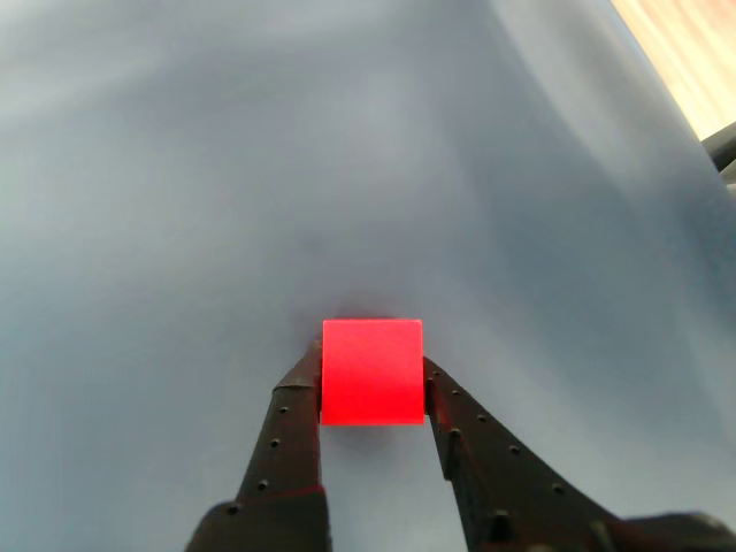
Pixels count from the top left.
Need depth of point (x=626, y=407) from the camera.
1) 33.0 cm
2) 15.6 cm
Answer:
2
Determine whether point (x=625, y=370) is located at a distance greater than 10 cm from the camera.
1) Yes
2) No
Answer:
1
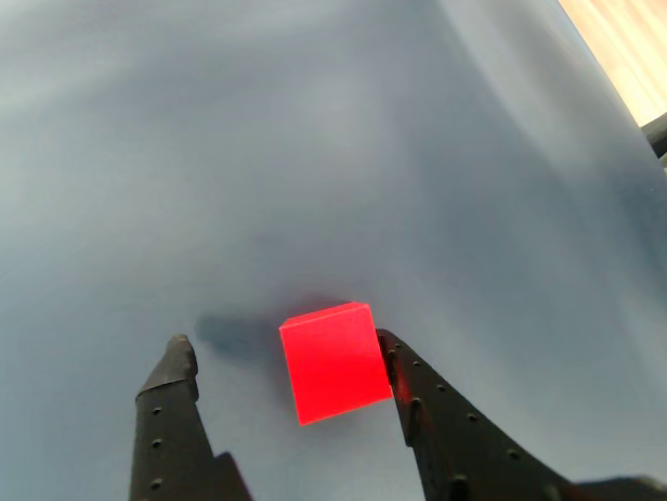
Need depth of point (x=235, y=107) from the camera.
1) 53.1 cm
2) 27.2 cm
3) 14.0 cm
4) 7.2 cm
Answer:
3
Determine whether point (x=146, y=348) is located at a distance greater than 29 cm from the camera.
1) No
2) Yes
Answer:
1
